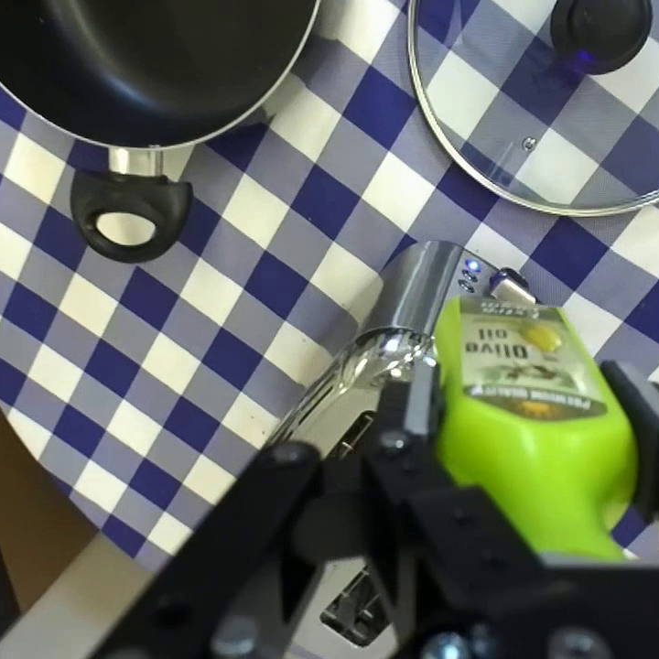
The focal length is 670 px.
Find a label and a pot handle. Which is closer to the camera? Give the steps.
Label: pixel (525, 367), depth ≈ 15.8 cm
Pot handle: pixel (143, 195), depth ≈ 42.7 cm
Compare the depths: 15.8 < 42.7
Closer to the camera: label
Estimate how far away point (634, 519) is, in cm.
56.7
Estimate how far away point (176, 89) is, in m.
0.492
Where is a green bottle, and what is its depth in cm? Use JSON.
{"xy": [534, 433], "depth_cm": 13.4}
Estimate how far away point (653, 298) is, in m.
0.500
